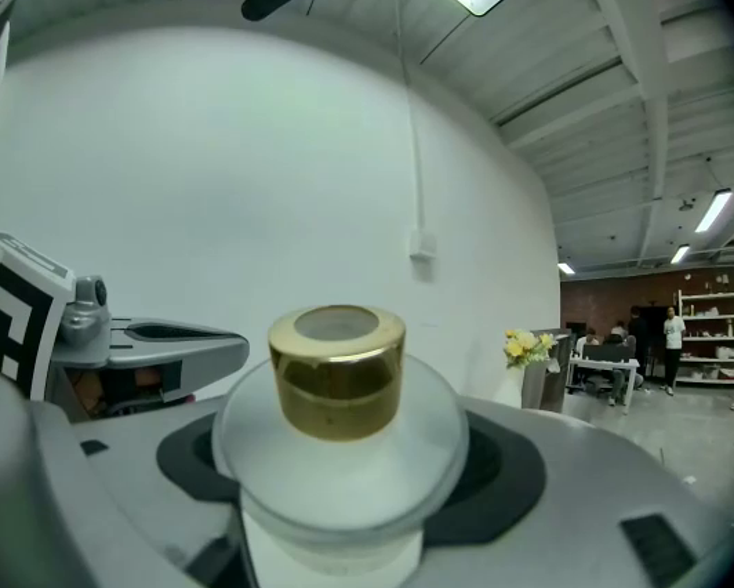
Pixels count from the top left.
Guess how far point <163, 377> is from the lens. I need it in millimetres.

74 mm.

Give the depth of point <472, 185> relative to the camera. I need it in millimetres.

877 mm.

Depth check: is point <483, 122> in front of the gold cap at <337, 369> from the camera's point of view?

No.

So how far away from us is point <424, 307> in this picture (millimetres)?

694 mm.

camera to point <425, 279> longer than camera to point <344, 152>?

Yes.

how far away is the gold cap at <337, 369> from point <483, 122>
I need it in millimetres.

1691 mm.

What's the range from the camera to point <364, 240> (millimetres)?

589 mm.

